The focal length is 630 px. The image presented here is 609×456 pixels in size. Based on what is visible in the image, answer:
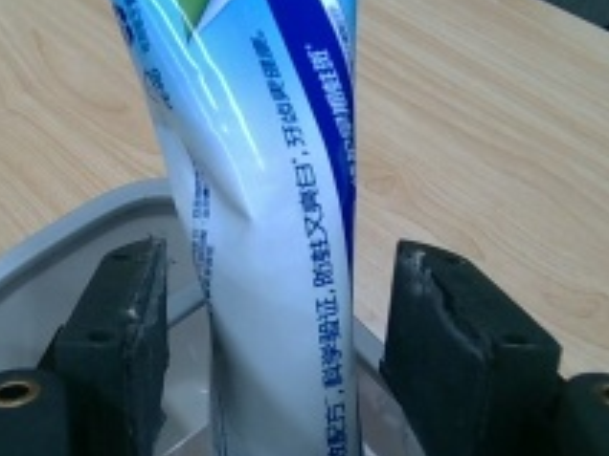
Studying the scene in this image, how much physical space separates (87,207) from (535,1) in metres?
0.34

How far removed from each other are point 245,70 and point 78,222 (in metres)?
0.07

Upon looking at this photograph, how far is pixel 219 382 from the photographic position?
0.306 feet

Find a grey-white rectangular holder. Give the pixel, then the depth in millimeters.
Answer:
(10, 282), 136 millimeters

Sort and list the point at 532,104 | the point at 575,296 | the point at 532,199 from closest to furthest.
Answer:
the point at 575,296 → the point at 532,199 → the point at 532,104

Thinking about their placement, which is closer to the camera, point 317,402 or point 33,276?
point 317,402

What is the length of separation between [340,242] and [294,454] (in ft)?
0.11

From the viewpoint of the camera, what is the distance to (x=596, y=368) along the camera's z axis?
258mm

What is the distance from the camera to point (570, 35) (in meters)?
0.38

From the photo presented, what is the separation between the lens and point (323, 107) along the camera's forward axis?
99 millimetres

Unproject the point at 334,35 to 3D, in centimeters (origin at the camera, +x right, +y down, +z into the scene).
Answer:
(0.5, -3.2, 10.7)

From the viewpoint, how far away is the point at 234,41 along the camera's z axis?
0.09 meters

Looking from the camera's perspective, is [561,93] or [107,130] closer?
[107,130]

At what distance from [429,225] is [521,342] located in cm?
21.9

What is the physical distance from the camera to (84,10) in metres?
0.38

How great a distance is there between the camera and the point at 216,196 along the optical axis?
9.5 cm

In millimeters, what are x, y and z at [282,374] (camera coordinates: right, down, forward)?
(-3, 23, 95)

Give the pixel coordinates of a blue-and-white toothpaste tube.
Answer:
(268, 141)

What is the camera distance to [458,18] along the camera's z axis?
38.8 centimetres
